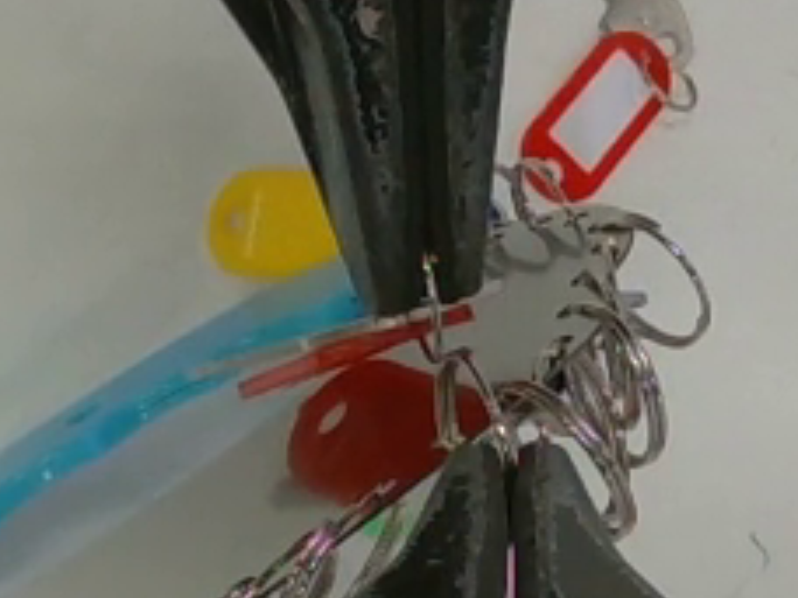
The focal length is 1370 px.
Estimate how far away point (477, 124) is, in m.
0.136
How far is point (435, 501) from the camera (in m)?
0.123
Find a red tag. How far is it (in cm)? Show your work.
Pixel: (607, 103)
Endpoints: (567, 84), (634, 140)
Apparent size = √((634 - 567)² + (140 - 84)²) = 87 px
Real size ≈ 2.1 cm
Distance from the camera = focal length · real size / apparent size = 1370 · 2.1 / 87 = 33.1 cm
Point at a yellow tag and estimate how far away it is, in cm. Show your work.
Pixel: (264, 225)
Endpoints: (255, 172), (281, 278)
Apparent size = √((281 - 255)² + (278 - 172)²) = 109 px
Real size ≈ 2.2 cm
Distance from the camera = focal length · real size / apparent size = 1370 · 2.2 / 109 = 27.7 cm
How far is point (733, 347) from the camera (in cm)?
33.5
